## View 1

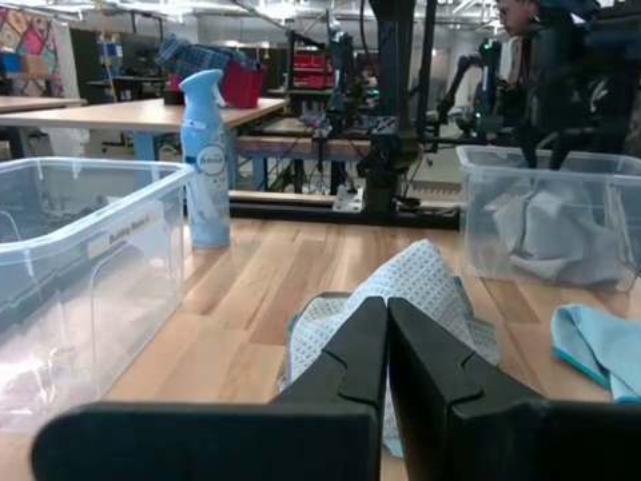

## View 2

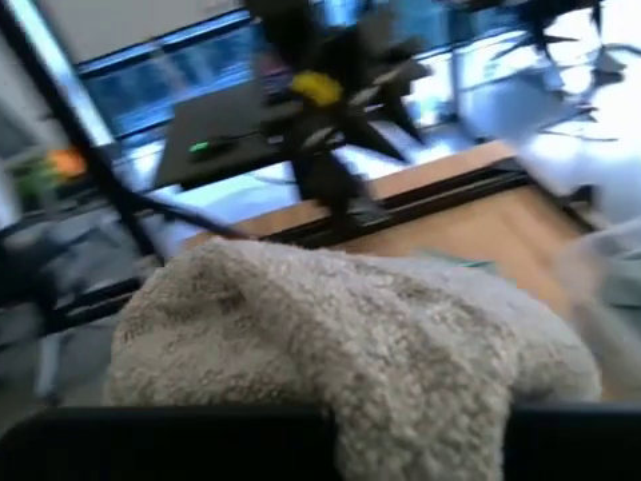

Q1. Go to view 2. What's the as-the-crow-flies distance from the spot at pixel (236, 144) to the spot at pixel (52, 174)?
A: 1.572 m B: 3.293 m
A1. A

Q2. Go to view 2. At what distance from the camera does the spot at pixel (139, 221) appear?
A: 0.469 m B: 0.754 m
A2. B

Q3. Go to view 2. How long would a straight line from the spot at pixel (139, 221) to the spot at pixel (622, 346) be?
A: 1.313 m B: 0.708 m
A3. B

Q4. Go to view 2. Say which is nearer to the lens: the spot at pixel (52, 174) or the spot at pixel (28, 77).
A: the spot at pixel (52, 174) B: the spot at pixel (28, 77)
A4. B

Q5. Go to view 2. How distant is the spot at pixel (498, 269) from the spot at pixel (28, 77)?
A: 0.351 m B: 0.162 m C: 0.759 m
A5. C

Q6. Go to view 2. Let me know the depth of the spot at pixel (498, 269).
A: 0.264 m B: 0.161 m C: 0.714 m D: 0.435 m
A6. C

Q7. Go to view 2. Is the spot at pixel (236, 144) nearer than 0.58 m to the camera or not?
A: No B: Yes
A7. A

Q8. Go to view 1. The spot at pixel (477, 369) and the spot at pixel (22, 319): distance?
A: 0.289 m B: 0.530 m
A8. A

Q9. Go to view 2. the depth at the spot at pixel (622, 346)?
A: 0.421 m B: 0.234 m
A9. A

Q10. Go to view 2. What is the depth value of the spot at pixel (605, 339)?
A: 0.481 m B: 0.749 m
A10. A

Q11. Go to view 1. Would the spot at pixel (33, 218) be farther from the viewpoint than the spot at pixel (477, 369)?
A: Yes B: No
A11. A

